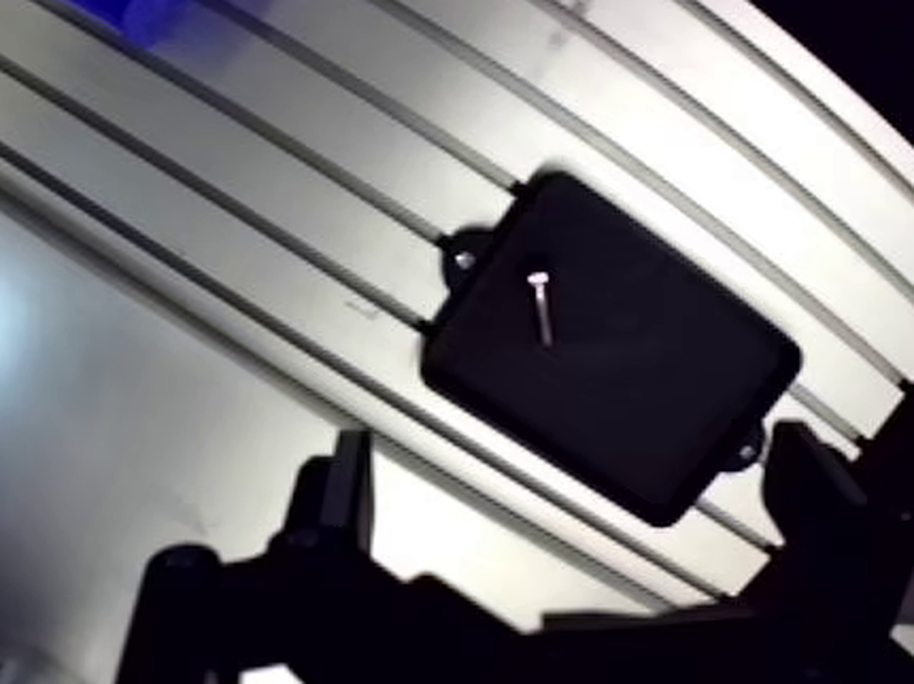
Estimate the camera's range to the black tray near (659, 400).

approximately 49.4 centimetres

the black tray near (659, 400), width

approximately 15.2 centimetres

